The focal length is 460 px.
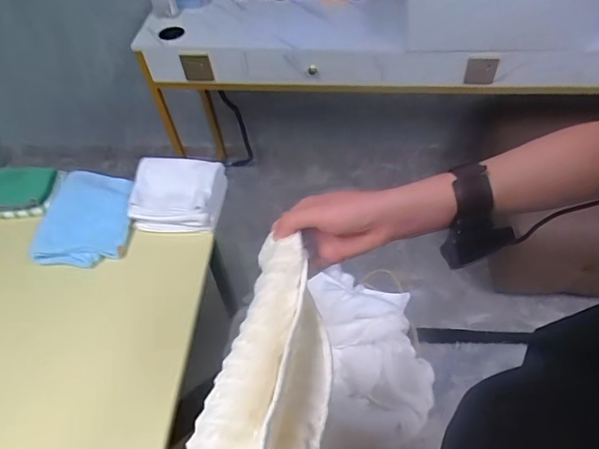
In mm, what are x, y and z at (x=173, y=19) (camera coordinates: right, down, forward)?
(-395, -652, 1514)

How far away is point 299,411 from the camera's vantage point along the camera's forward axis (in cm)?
42.1

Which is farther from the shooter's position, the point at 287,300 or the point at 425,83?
the point at 425,83

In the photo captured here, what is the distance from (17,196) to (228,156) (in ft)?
4.483

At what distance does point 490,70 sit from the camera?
1335 millimetres

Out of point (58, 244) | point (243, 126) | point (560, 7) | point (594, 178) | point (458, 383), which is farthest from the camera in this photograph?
point (243, 126)

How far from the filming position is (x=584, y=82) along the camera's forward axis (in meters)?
1.297

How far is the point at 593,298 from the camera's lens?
1521 mm

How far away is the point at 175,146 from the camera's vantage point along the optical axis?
1921 mm

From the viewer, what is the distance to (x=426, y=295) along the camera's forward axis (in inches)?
66.30

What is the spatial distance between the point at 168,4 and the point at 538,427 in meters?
1.596

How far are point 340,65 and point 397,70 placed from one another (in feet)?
0.580

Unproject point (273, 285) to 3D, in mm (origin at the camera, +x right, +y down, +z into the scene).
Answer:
(-23, 59, 437)

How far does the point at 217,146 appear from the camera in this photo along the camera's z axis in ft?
7.554

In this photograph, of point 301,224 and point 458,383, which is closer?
point 301,224

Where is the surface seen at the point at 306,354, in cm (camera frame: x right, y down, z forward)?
(0.8, 12.7, 44.4)

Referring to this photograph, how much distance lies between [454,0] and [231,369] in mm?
1279

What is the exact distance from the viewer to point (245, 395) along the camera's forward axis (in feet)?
1.280

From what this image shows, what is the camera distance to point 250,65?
142.5 cm

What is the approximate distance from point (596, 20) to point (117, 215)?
1373 mm

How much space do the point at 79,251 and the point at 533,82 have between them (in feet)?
4.213

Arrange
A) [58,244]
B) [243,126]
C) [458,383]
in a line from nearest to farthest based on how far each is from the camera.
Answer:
[58,244] → [458,383] → [243,126]

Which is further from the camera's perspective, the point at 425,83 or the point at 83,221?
the point at 425,83
